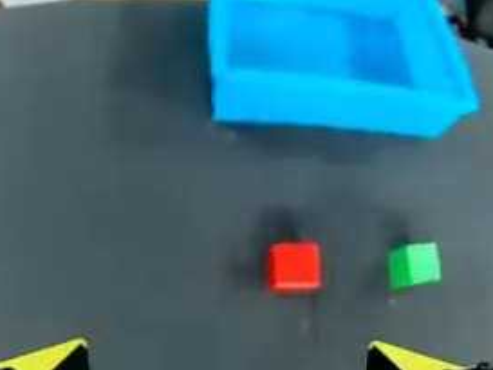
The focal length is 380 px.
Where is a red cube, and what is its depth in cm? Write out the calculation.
Location: (293, 266)
Edge pixels: (268, 267), (322, 267)
Span in the image = 322 - 268 = 54 px
True span ≈ 3.8 cm
Distance from the camera = focal length × true span / span in the image = 380 × 3.8 / 54 = 26.7 cm
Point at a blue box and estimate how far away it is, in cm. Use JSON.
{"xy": [336, 64], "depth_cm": 34.5}
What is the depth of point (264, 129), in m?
0.31
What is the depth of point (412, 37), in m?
0.35
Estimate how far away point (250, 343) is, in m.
0.26
